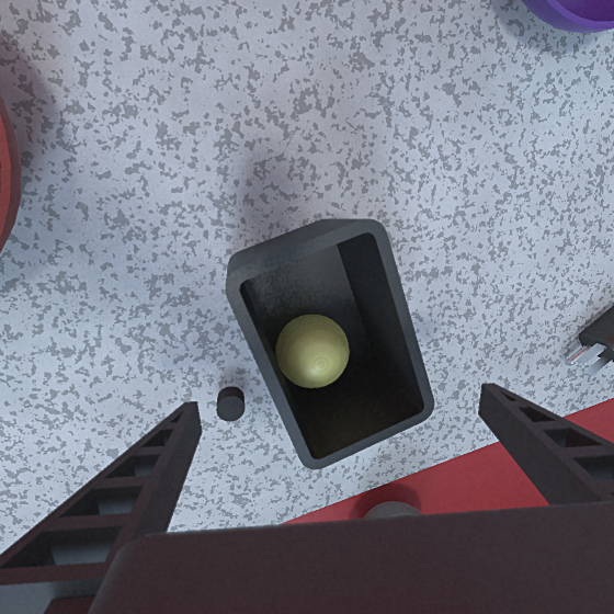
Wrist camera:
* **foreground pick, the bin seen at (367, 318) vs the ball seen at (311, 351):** The ball.
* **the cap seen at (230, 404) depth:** 200 mm.
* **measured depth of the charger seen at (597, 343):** 239 mm.
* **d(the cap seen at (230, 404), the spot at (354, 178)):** 146 mm.
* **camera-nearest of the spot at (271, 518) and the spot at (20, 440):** The spot at (20, 440).
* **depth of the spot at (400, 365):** 173 mm.
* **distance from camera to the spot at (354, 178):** 196 mm.
